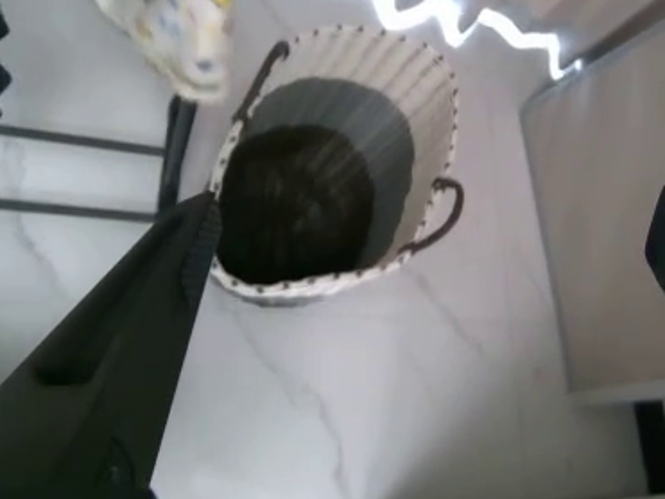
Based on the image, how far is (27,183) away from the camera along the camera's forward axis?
1.125 m

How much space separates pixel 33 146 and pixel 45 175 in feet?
0.201

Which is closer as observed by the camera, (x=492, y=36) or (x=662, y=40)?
(x=662, y=40)

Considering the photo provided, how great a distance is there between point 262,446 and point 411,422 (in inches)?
13.01

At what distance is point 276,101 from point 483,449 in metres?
0.897

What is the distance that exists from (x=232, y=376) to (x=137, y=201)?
1.282 feet

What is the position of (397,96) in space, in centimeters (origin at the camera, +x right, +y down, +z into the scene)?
(12.5, -29.1, 107.8)

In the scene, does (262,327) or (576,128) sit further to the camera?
(576,128)

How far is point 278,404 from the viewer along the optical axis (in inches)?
46.76

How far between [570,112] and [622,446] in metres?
0.885

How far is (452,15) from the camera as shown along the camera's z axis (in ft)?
5.232

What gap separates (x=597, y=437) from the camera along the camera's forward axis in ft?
4.697

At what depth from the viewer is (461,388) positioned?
133.7 centimetres

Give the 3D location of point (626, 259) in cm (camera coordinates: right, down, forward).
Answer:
(69.4, 2.4, 129.6)

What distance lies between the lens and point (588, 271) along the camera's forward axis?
1386mm

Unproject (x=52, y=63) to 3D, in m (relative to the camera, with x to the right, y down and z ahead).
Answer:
(-0.555, -0.372, 1.195)

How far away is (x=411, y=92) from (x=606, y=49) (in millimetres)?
761

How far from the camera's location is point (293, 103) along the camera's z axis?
108.2 cm

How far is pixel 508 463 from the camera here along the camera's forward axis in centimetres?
133.5

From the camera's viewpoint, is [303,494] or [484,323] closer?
[303,494]

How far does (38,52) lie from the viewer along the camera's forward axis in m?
1.189
